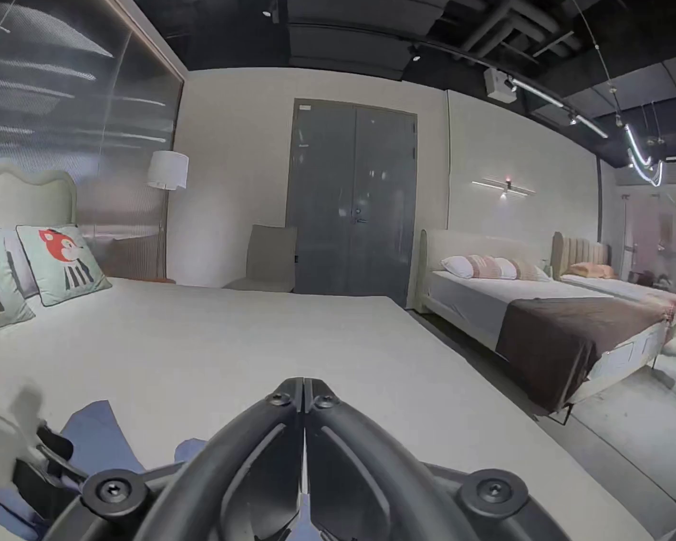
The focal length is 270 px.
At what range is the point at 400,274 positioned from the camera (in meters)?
3.103

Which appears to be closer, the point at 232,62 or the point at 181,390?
the point at 181,390

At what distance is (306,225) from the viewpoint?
9.336 ft

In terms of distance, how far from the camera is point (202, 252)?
8.732ft

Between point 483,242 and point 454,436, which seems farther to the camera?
point 483,242

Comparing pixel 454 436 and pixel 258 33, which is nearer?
pixel 454 436

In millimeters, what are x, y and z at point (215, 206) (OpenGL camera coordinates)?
(-1292, 677, -2637)

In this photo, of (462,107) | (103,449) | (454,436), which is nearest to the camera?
(103,449)

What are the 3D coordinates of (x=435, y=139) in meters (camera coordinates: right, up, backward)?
(1.215, 1.567, -2.922)

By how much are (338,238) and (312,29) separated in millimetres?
2196

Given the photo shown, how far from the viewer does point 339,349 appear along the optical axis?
744mm

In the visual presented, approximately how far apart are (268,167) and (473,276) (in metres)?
2.391

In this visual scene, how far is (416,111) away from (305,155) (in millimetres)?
1478

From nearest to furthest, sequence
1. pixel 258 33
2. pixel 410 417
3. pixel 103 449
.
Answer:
1. pixel 103 449
2. pixel 410 417
3. pixel 258 33

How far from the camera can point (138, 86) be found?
160.0cm

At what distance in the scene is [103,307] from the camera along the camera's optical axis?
763mm

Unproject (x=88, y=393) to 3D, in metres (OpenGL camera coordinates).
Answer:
(-0.466, -0.244, -0.332)

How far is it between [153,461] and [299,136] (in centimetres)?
299.4

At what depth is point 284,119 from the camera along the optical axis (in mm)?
2641

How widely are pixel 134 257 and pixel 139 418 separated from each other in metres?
2.329

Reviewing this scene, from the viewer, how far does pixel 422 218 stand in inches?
119.57

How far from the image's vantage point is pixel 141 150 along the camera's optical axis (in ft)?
6.295

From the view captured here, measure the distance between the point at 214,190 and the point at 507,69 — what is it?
3.495m
